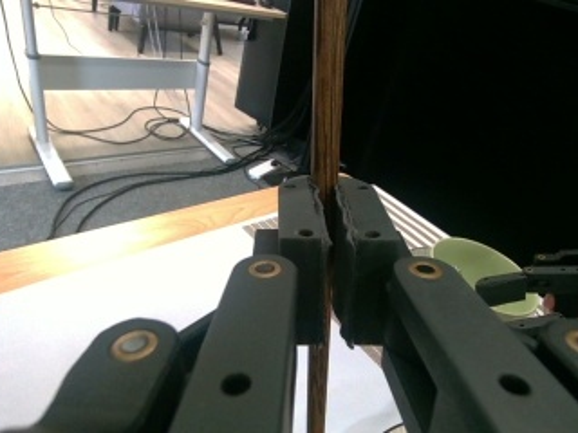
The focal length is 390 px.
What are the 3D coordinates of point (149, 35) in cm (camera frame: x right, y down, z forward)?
(-116.2, -151.1, 324.9)

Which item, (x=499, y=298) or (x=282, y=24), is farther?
(x=282, y=24)

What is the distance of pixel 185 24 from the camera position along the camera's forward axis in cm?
318.8

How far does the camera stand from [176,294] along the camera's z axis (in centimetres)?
40.2

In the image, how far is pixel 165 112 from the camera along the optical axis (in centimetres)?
232.3

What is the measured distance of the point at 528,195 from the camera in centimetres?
121.3

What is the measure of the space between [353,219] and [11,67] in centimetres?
291.9

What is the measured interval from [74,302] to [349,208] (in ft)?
1.167

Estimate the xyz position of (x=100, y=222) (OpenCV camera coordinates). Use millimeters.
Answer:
(-686, 23, 1430)

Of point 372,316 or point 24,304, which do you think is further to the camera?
point 24,304

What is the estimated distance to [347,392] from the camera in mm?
354

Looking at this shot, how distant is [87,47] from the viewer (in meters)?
2.924

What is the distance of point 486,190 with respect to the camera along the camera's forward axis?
1.324 m

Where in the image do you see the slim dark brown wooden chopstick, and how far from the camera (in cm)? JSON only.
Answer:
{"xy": [329, 109], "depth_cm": 10.0}

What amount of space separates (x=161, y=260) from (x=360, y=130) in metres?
1.485

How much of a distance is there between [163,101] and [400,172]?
1584 millimetres

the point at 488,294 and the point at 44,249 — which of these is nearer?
the point at 488,294

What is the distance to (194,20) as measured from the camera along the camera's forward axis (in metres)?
3.203
